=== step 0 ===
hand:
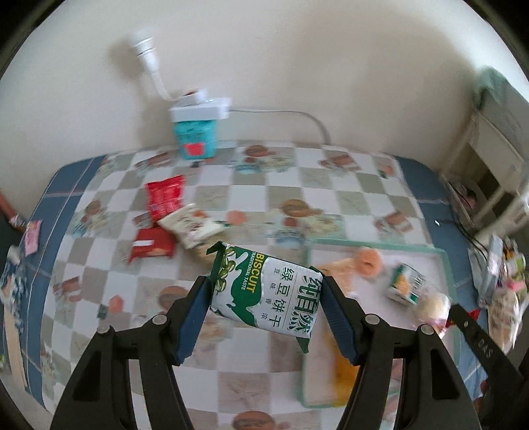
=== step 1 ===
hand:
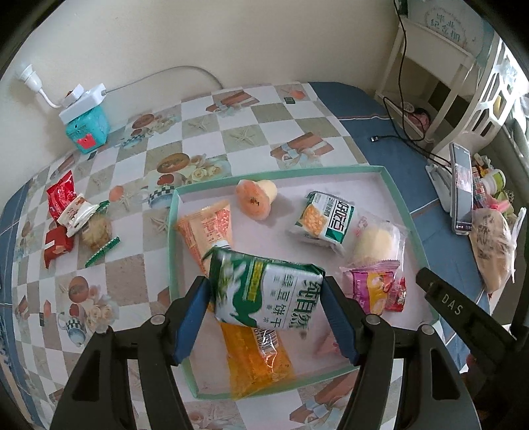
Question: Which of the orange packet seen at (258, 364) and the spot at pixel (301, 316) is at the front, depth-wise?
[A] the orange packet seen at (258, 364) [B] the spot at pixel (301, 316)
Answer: [B] the spot at pixel (301, 316)

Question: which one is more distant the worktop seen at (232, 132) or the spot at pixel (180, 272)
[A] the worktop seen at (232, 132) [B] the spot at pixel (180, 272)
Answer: [A] the worktop seen at (232, 132)

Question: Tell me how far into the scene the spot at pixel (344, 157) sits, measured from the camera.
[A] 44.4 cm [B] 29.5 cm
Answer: [B] 29.5 cm

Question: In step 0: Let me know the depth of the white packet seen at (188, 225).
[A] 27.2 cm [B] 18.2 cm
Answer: [A] 27.2 cm

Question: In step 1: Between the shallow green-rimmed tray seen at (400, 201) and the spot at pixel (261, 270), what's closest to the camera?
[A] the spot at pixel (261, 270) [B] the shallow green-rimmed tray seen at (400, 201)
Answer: [A] the spot at pixel (261, 270)

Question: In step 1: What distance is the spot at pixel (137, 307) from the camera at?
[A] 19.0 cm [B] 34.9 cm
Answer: [A] 19.0 cm

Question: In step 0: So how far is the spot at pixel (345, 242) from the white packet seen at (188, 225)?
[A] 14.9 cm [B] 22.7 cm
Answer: [B] 22.7 cm

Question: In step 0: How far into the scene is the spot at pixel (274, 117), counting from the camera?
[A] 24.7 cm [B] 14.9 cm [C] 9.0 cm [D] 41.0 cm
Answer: [D] 41.0 cm

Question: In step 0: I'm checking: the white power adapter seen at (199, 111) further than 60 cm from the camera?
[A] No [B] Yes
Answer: [A] No

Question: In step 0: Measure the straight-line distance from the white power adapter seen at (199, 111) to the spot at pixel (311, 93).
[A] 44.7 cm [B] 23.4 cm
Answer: [B] 23.4 cm

